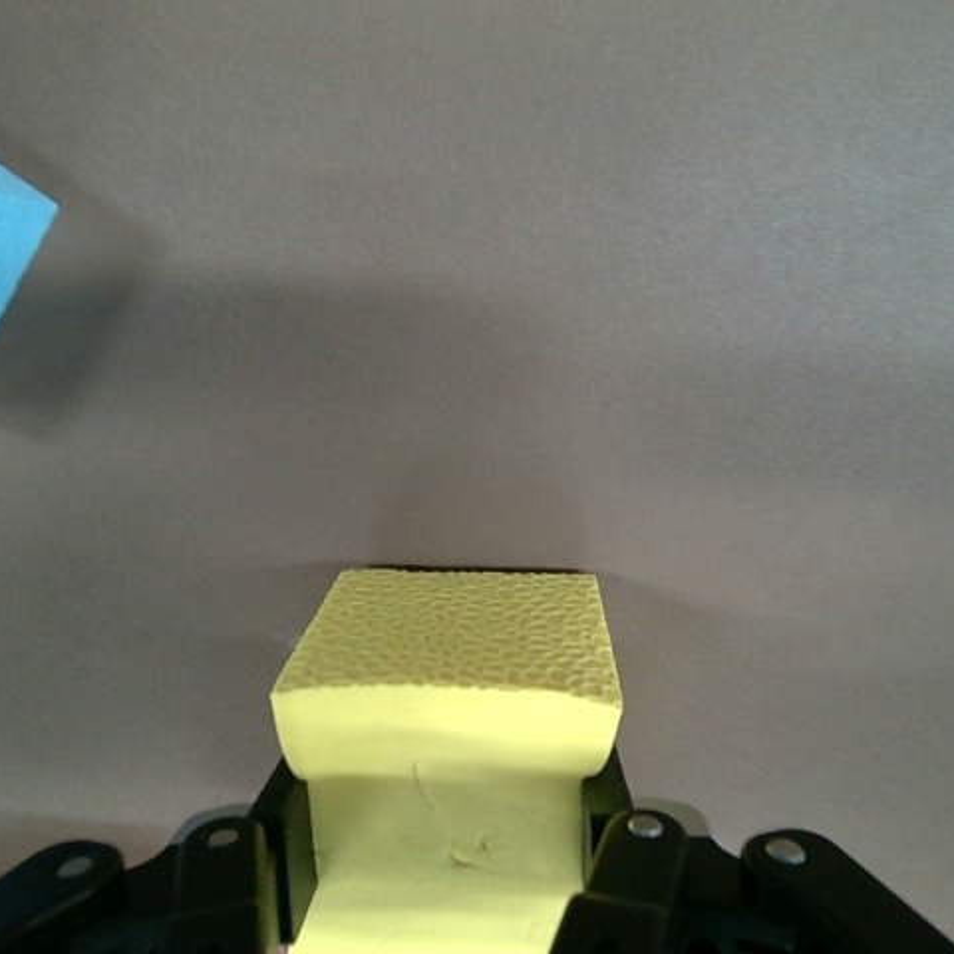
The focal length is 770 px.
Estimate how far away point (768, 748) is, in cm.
20.0
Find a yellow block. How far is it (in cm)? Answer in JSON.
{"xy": [448, 704], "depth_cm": 12.4}
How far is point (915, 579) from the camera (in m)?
0.187
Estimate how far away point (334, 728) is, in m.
0.125
